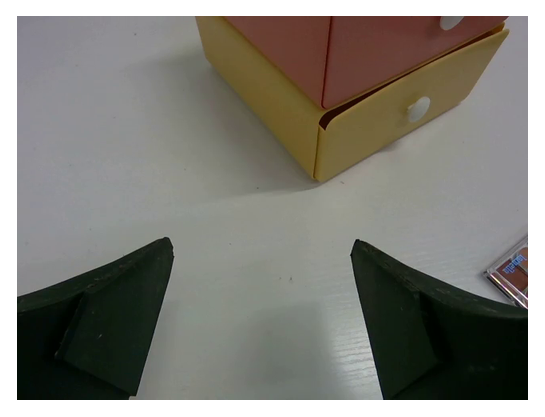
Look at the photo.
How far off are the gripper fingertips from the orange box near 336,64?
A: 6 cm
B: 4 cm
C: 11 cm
C
